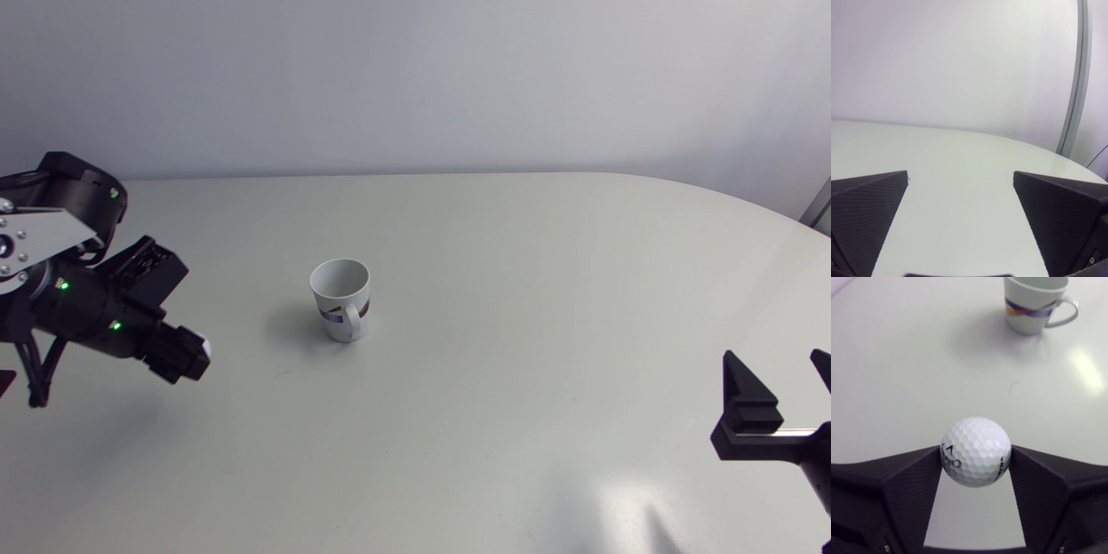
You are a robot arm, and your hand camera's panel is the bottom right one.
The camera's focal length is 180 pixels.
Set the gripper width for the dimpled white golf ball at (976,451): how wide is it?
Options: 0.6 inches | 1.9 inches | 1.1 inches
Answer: 1.9 inches
